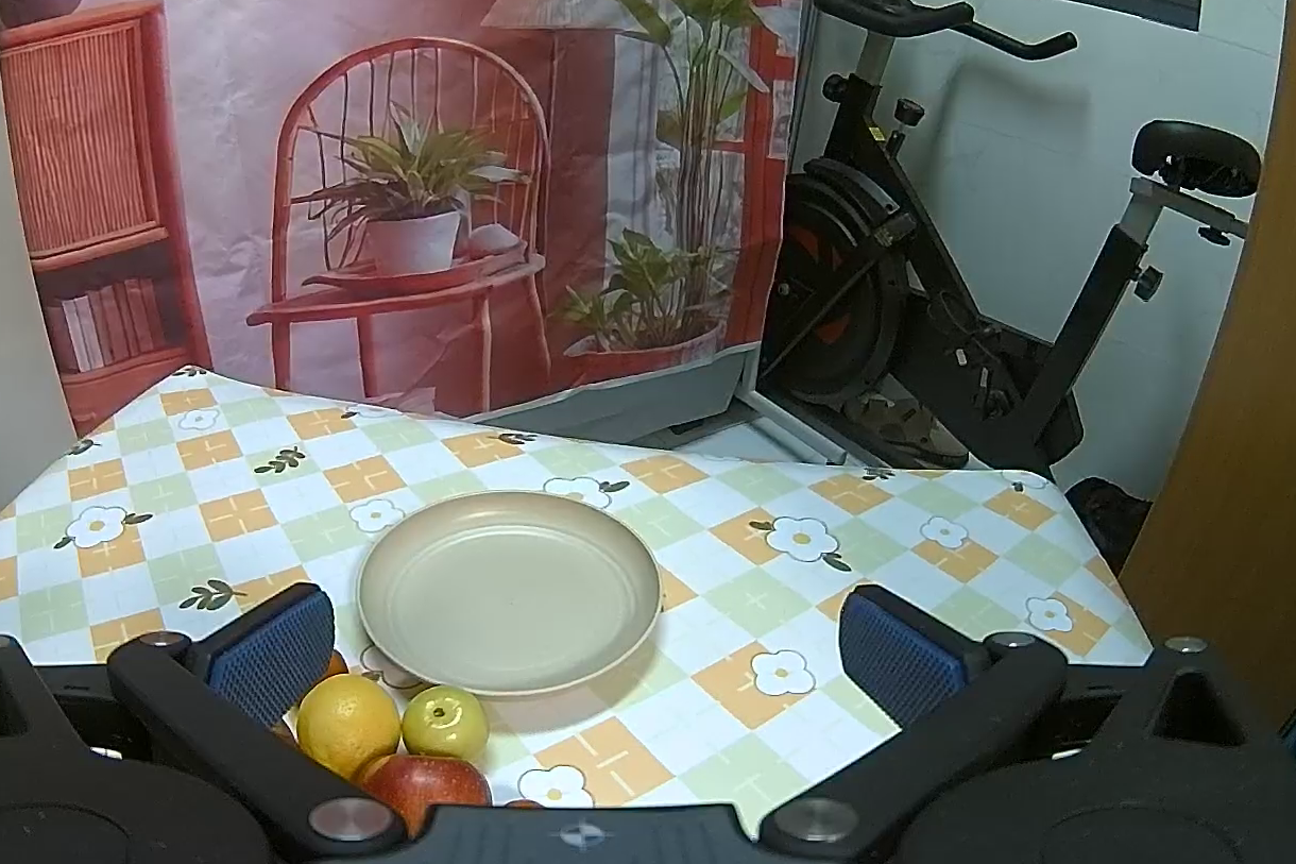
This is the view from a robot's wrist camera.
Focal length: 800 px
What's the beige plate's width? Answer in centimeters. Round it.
Maybe 20 centimeters.

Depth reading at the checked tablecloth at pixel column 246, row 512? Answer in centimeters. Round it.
Roughly 59 centimeters from the viewpoint.

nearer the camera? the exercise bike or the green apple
Should be the green apple.

